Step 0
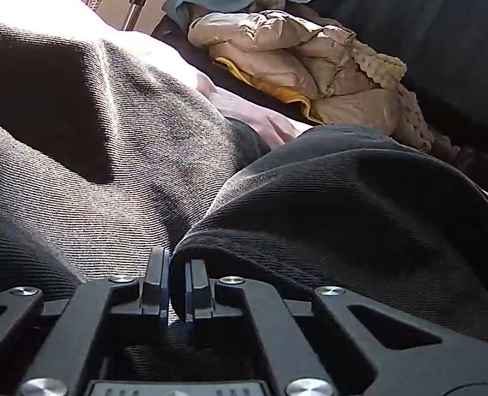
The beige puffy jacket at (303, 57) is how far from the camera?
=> Roughly 1.19 m
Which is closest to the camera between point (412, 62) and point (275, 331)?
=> Point (275, 331)
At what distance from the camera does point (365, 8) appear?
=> Roughly 1.50 m
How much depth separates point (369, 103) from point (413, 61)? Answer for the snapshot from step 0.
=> Roughly 0.50 m
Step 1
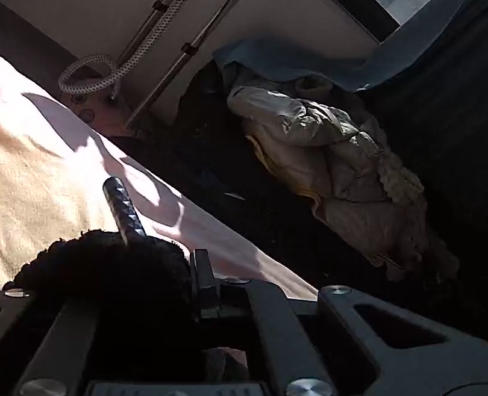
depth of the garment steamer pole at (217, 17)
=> Roughly 1.12 m
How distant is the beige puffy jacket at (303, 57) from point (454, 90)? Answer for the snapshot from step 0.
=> Roughly 0.97 m
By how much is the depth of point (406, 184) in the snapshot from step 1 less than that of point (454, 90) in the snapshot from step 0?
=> 0.51 m
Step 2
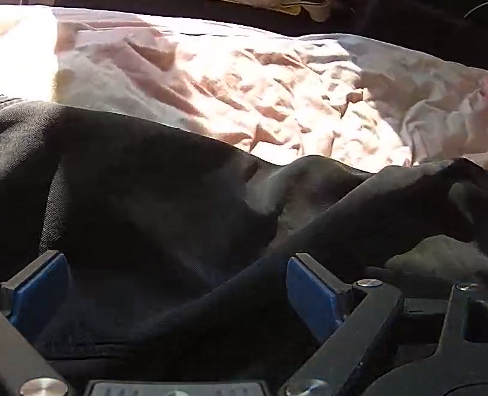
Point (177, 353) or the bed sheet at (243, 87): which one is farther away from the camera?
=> The bed sheet at (243, 87)
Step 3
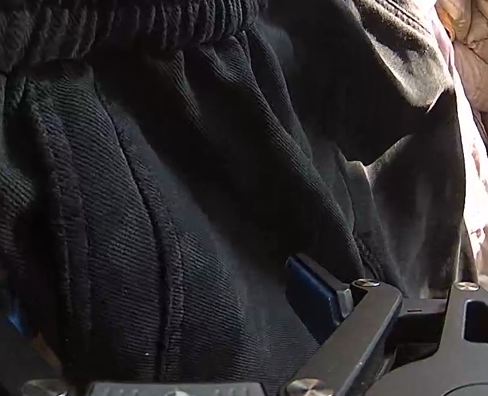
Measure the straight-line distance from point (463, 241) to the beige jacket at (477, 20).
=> Roughly 0.96 m
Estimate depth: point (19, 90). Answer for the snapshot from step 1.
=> Roughly 0.44 m
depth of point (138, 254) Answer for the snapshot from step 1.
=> Roughly 0.09 m
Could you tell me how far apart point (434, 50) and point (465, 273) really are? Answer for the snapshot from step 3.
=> Roughly 0.30 m
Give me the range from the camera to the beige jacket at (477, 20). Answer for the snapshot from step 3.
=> Roughly 1.15 m
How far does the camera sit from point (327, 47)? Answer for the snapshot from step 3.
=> Roughly 0.26 m
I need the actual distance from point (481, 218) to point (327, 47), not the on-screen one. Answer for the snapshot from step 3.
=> Roughly 0.62 m
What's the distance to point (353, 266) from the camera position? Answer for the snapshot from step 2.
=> Roughly 0.37 m
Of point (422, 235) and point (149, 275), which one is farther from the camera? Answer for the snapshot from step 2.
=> Point (422, 235)
